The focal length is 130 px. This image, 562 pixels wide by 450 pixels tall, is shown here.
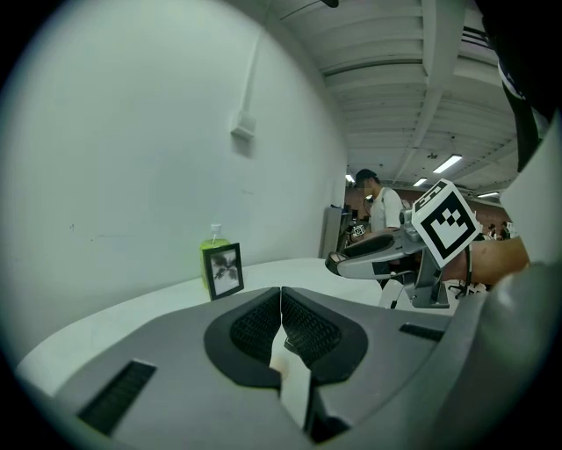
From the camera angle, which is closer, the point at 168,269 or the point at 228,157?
the point at 168,269

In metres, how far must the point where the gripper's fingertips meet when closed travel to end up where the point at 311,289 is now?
0.390

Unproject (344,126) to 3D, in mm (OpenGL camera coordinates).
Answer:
(1105, 1676, -1852)

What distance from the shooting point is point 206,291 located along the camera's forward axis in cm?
36.4

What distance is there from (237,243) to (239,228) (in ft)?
0.530

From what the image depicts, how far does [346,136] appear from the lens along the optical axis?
1.968m

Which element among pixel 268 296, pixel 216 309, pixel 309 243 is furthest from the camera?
pixel 309 243

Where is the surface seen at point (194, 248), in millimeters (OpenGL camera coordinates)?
(-297, -86, -409)

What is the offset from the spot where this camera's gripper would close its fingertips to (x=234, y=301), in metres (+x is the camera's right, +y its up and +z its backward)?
(-0.039, 0.000, 0.031)

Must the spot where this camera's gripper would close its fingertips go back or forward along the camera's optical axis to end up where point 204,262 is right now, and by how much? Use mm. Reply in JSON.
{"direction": "forward", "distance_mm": 209}

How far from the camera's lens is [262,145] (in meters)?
0.579

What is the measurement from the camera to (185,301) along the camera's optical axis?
30.0cm

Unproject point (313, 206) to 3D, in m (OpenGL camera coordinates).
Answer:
(0.280, 0.149, -1.114)

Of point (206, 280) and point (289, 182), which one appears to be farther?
point (289, 182)

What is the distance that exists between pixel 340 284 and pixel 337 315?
49.9 centimetres

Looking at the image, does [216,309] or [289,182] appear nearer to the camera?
[216,309]

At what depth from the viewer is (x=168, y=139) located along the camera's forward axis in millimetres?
285

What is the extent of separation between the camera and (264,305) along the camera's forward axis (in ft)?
0.274

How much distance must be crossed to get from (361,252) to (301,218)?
75.6 centimetres

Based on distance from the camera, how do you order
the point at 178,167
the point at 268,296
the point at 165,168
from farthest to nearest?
1. the point at 178,167
2. the point at 165,168
3. the point at 268,296

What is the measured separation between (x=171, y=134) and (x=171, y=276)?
44.8 cm

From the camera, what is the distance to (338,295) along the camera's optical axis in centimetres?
40.6

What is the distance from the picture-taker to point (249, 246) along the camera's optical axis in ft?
2.000

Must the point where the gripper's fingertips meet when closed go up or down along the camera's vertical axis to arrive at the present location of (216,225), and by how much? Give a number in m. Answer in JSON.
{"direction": "up", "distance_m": 0.047}

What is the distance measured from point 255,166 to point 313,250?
972 mm

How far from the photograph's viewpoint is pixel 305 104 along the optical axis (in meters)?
0.817

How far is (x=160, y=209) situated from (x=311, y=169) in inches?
39.20
